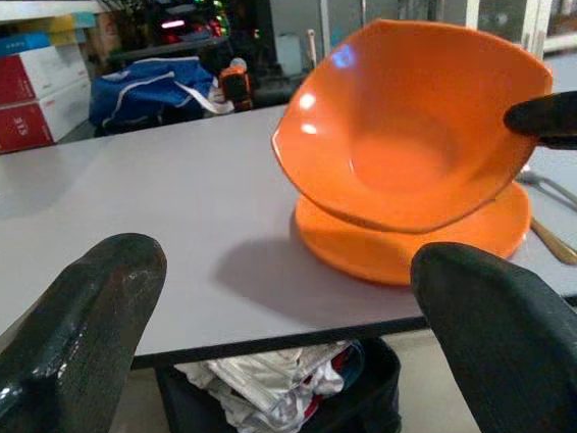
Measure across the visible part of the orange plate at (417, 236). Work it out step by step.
Physical size ≈ 19.5 cm
Endpoints: (305, 244), (526, 230)
Size in the image = √((526 − 305)² + (244 − 230)²) = 221 px
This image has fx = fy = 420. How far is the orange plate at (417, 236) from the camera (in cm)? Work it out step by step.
Depth = focal length × physical size ÷ size in the image = 420 × 19.5 ÷ 221 = 37.1 cm
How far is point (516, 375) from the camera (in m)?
0.07
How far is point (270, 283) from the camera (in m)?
0.36
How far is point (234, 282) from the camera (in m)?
0.37
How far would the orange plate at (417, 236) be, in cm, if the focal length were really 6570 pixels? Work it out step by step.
Depth = focal length × physical size ÷ size in the image = 6570 × 19.5 ÷ 221 = 579.7 cm
